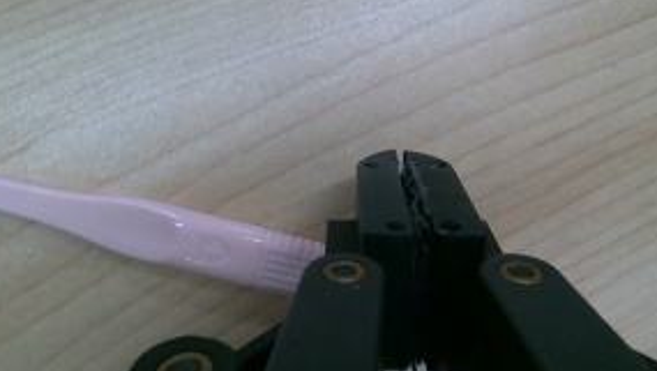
Query: Which is nearest the camera out of point x=31, y=252 and point x=600, y=141?
Result: point x=31, y=252
Query: How far is point x=600, y=141 away from the pink toothbrush located at x=127, y=224? (in cm) Just the number.
Result: 11.3
Query: Let me check the distance from point x=261, y=107 to point x=296, y=97. (in cm) Just the number.
Result: 0.8
Query: How far does point x=261, y=107 lie from the point of view of this shot? (in cm) Just the number.
Result: 11.0
Query: Guess how far point x=227, y=233 is from the lens. (in cm) Just the number.
Result: 10.7
Query: Using depth, how far is point x=31, y=252 from point x=365, y=88? (in cm) Just the number.
Result: 7.7
Query: quick q: the pink toothbrush located at x=127, y=224 under 14cm from the cam?
Result: Yes
